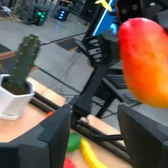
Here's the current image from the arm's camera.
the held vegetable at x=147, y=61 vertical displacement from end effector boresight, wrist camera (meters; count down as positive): -0.022
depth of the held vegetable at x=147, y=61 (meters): 0.173
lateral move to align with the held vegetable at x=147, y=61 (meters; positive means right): 0.068
